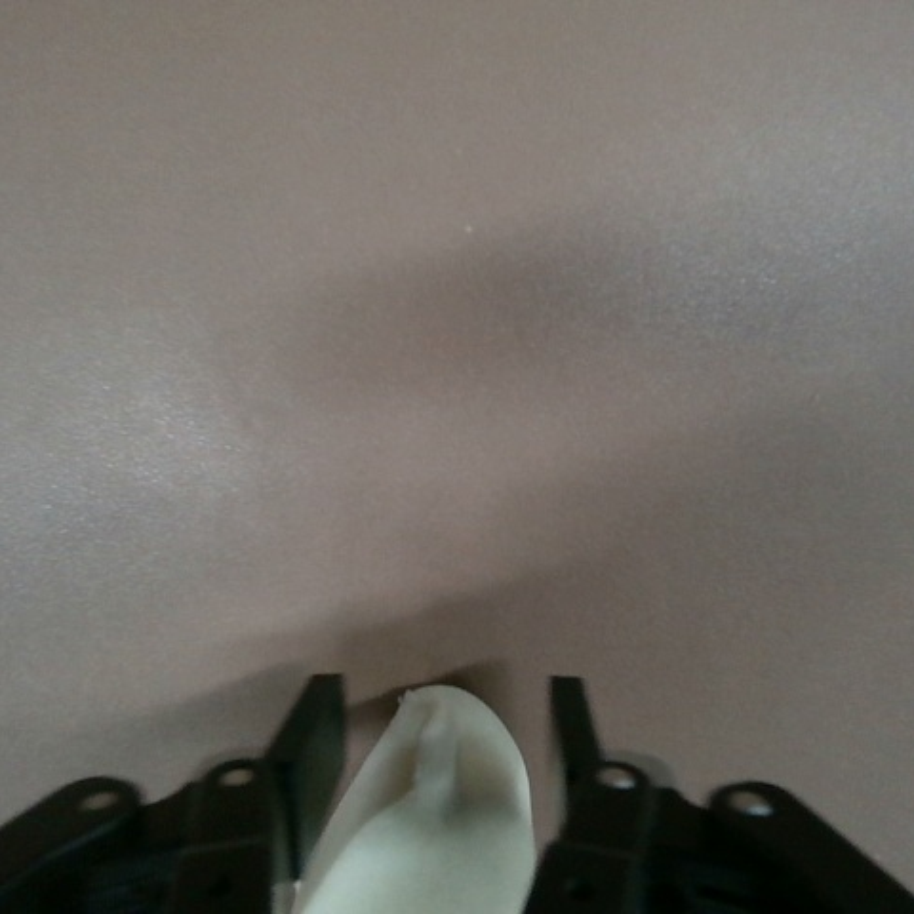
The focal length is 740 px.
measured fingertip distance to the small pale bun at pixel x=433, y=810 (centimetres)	2
